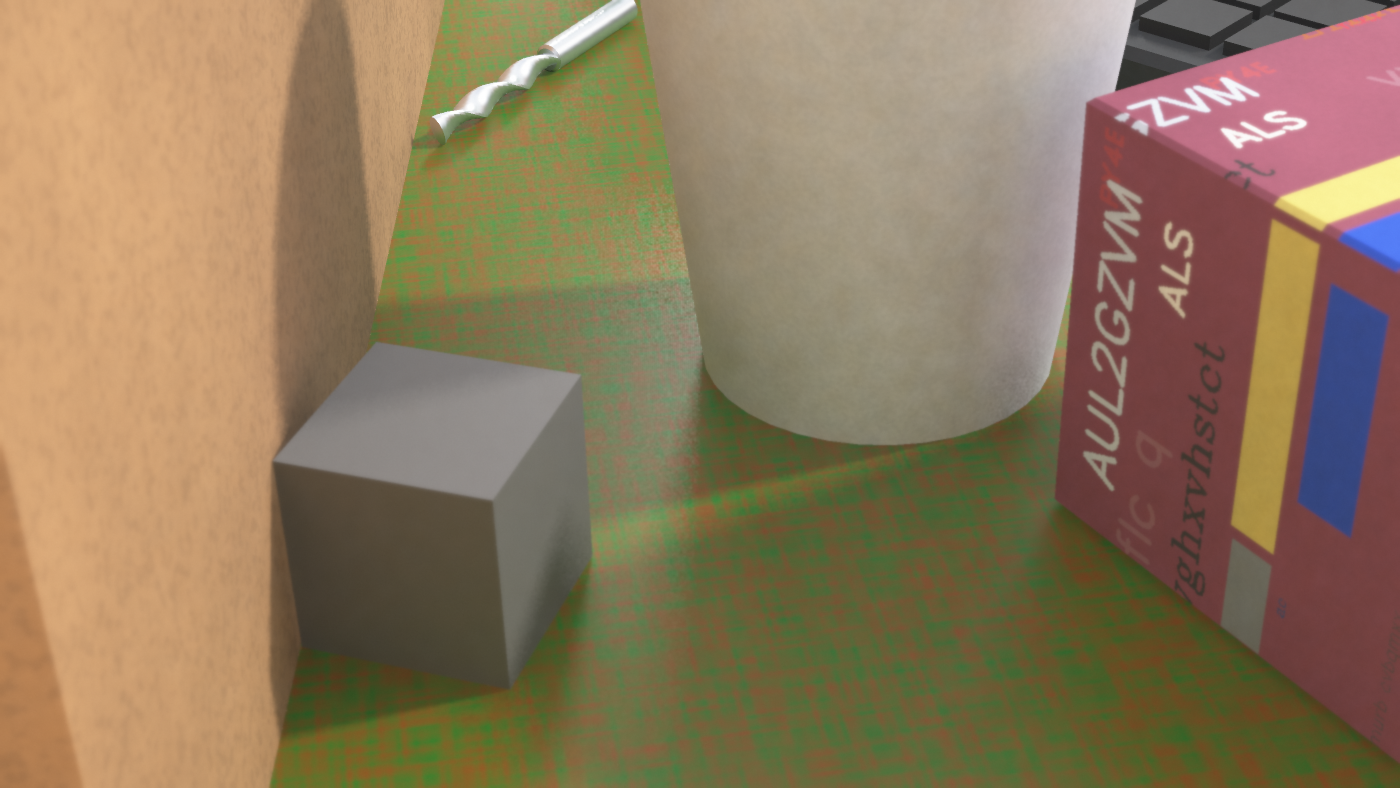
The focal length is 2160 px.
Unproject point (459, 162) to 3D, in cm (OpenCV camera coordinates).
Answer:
(-4.7, -4.5, 41.8)

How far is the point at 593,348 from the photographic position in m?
0.359

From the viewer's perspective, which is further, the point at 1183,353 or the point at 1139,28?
the point at 1139,28

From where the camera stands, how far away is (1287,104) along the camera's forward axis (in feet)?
0.918

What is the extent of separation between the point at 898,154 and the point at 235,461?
3.98 inches

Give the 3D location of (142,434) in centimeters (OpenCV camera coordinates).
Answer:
(-5.5, 0.4, 21.5)

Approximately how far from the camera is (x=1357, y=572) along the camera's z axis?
265 mm

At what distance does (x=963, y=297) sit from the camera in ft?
1.038

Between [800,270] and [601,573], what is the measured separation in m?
0.053

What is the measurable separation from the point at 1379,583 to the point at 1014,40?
8.6 centimetres

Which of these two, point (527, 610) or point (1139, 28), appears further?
point (1139, 28)

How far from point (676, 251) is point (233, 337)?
14.0cm

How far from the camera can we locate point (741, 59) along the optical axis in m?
0.297

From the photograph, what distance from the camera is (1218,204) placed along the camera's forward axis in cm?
26.7

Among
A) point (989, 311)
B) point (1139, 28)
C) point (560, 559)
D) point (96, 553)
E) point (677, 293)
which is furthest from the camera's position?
point (1139, 28)

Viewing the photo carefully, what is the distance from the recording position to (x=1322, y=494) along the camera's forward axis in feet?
0.874

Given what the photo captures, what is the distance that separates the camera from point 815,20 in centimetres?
28.7
